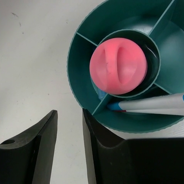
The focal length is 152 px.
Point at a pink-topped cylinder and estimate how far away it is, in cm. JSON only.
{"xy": [118, 66], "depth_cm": 10.2}
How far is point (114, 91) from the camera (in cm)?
11.3
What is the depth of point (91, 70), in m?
0.12
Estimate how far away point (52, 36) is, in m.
0.31
